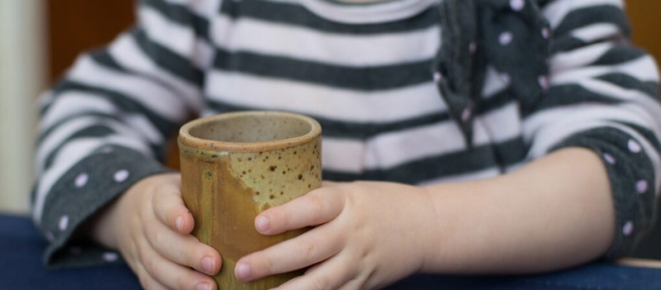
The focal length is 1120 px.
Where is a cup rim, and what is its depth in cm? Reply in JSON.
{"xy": [245, 146], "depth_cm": 58.1}
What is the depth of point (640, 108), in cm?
79.0
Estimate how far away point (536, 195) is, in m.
0.717
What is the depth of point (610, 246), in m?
0.736
